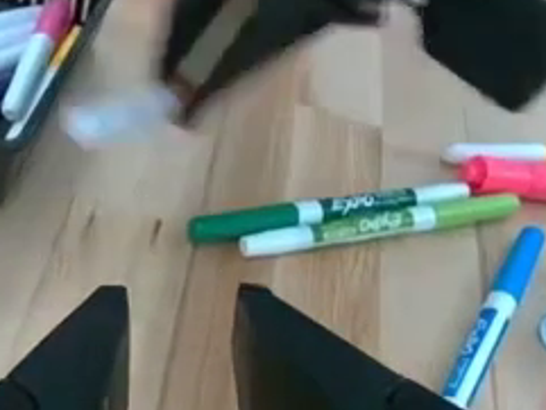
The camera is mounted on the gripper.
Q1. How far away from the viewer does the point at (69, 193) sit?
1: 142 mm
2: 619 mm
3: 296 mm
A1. 3

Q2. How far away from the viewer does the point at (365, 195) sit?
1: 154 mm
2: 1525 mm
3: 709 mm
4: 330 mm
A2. 4

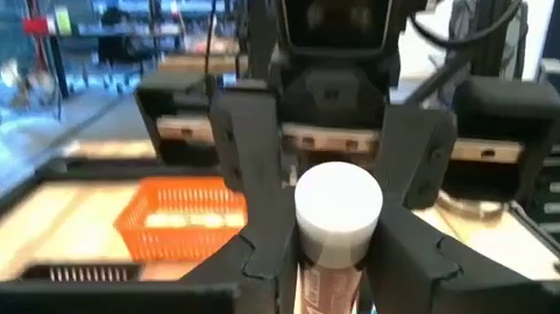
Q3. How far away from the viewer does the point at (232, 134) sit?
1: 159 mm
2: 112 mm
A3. 1

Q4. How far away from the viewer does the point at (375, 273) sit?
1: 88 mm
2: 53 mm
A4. 1

